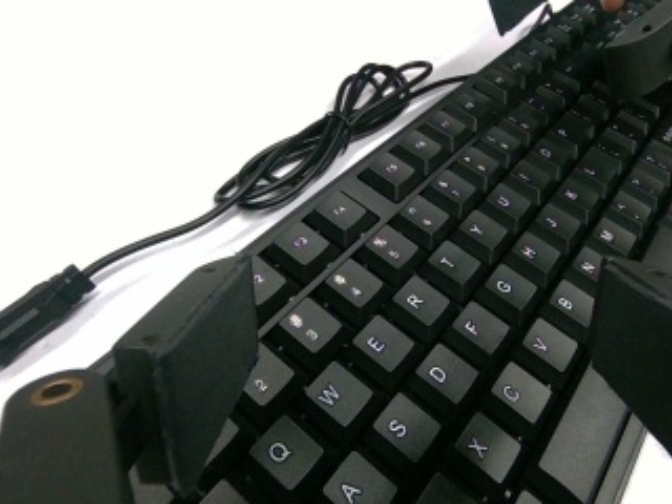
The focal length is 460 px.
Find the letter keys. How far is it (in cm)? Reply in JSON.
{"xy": [433, 316], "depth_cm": 13.8}
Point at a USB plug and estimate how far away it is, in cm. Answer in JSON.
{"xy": [3, 339], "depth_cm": 12.9}
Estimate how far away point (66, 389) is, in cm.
6.2
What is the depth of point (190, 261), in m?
0.164
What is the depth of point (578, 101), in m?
0.217
